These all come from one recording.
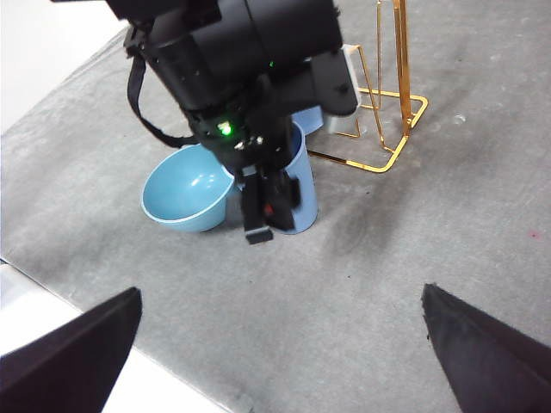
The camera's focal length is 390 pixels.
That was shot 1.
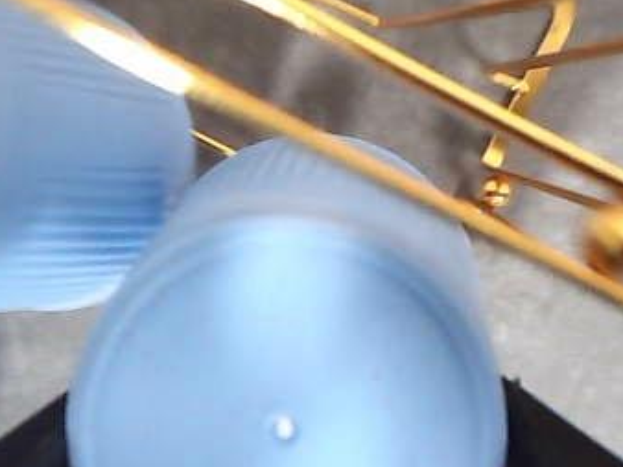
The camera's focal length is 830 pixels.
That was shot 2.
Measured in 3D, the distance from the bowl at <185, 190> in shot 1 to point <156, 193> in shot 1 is 3.7 cm.
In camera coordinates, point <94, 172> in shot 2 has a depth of 15.5 cm.
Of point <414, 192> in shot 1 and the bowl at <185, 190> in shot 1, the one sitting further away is the bowl at <185, 190> in shot 1.
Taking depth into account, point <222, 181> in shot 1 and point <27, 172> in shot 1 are 41.6 cm apart.
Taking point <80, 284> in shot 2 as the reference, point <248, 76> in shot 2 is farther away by 7.9 cm.
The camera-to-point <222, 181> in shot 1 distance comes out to 48.5 cm.
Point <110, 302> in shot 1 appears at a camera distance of 10.9 cm.
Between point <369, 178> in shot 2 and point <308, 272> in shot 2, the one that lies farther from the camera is point <369, 178> in shot 2.
